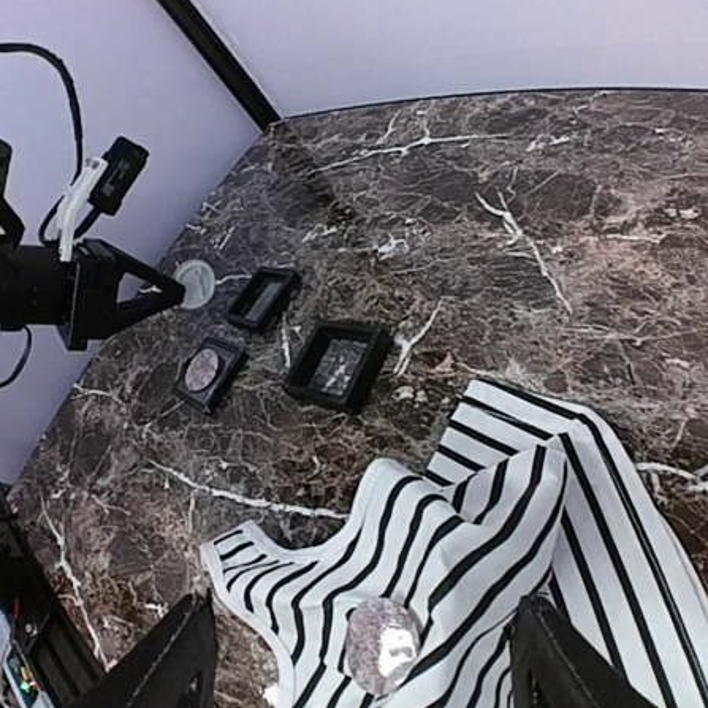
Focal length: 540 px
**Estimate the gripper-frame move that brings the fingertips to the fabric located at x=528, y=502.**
7.4 centimetres to the right, 7.7 centimetres down, 11.9 centimetres forward

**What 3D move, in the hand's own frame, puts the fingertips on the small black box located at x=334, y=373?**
2.5 centimetres to the left, 11.8 centimetres down, 32.4 centimetres forward

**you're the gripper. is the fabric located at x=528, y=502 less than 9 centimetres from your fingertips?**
no

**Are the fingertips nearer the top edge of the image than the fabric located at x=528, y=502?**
no

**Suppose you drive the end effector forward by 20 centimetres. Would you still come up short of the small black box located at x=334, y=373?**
yes

